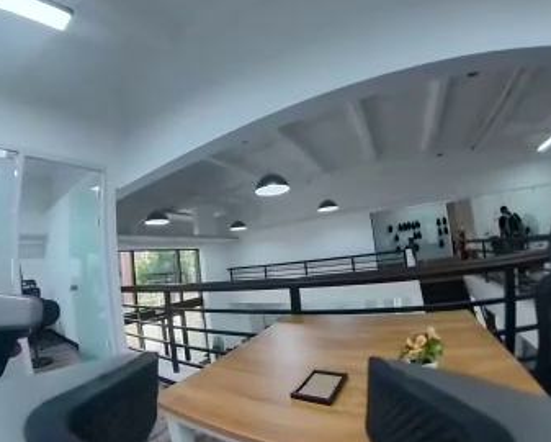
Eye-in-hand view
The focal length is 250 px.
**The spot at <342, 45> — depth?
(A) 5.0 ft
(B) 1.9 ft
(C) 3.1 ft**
(A)

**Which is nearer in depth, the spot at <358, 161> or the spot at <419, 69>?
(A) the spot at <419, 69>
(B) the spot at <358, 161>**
(A)

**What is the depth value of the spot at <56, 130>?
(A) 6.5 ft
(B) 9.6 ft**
(A)

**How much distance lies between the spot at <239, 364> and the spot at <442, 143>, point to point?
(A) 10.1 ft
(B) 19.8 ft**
(B)

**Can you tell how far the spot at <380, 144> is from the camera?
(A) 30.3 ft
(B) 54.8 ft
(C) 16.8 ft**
(C)

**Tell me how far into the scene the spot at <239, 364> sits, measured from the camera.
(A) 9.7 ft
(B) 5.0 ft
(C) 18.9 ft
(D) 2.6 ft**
(D)

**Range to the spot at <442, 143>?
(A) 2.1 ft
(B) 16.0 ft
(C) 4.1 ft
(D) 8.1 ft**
(B)

